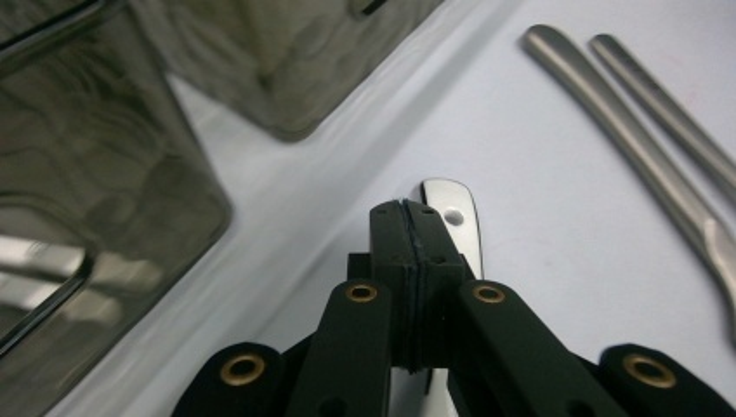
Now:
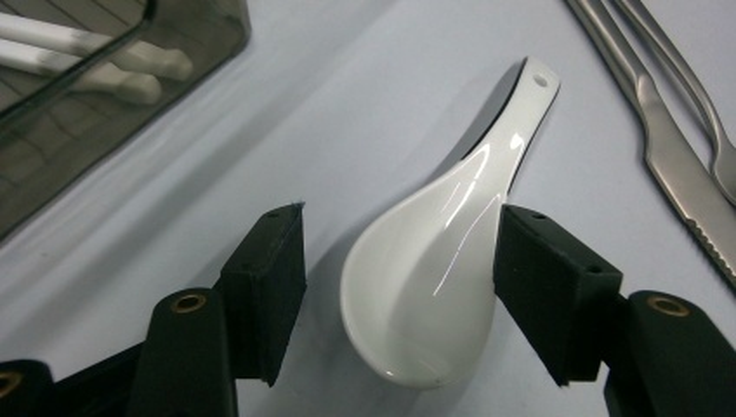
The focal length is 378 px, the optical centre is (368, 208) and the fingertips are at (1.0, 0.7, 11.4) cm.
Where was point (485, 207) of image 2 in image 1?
out of view
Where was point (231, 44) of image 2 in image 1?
[210, 231]
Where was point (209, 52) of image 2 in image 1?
[182, 251]
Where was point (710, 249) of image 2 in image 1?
out of view
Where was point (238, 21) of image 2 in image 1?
[216, 202]
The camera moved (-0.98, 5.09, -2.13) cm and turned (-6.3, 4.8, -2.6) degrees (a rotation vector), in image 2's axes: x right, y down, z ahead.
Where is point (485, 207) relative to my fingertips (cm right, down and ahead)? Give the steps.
Match in image 1: out of view, so can't triangulate
Estimated depth ≈ 10.9 cm
Right of the camera = (x - centre x) × depth / focal length = (485 - 368) × 10.9 / 378 = 3.4 cm
Down from the camera = (y - centre y) × depth / focal length = (207 - 208) × 10.9 / 378 = 0.0 cm
From the fingertips = (right, down, depth) - fingertips = (3.4, 0.0, 10.9) - (1.0, 0.7, 11.4) = (2.4, -0.7, -0.5) cm
Would closing now pinch that exact spot? maybe
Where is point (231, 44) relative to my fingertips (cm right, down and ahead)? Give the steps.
Match in image 1: (210, 231)
Lens distortion: small
Corrected for the turn = (210, 231) rotated by (6.3, -4.8, 2.6) degrees = (171, 181)
Disparity in y = 181 - 44 = 137 px
Pixels from centre = 181 - 208 = -27 px
Depth = (focal length × move down - pixels from centre × move ahead) / disparity = (378 × 5.09 - (-27) × (-2.13)) / 137 = (1924.02 - 57.51) / 137 = 1866.51 / 137 = 13.6 cm
Right of the camera = (x - centre x) × depth / focal length = (231 - 368) × 13.6 / 378 = -4.9 cm
Down from the camera = (y - centre y) × depth / focal length = (44 - 208) × 13.6 / 378 = -5.9 cm
From the fingertips = (right, down, depth) - fingertips = (-4.9, -5.9, 13.6) - (1.0, 0.7, 11.4) = (-5.9, -6.6, 2.2) cm
Would closing now pinch that exact spot? no
